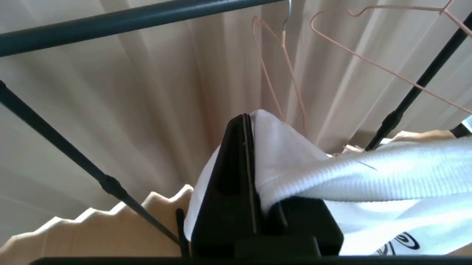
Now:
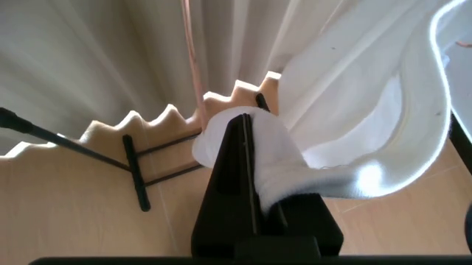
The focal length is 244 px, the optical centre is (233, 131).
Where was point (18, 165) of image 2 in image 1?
[82, 230]
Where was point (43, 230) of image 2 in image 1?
out of view
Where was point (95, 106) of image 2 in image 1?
[157, 177]
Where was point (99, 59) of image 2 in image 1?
[173, 139]
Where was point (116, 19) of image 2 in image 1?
[194, 109]
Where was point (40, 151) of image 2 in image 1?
[102, 218]
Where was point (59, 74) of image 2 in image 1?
[140, 151]
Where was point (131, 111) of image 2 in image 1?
[186, 185]
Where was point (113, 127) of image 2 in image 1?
[168, 199]
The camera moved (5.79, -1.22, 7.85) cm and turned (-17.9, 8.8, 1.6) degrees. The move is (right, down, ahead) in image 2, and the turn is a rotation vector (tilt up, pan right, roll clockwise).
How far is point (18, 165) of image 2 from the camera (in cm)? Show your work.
In image 1: (82, 230)
Lens distortion: small
Without the rotation = (82, 230) rotated by (17.9, -8.8, -1.6) degrees = (42, 159)
Disparity in x = 42 - 18 = 24 px
Pixels from centre = 42 - 233 = -191 px
Depth = (focal length · move right - pixels from centre · move ahead) / disparity = (244 · 5.79 - (-191) · 7.85) / 24 = (1412.76 - (-1499.35)) / 24 = 2912.11 / 24 = 121.3 cm
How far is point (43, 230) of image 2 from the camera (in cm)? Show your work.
In image 1: out of view, so can't triangulate
Depth by eye ≈ 113.2 cm
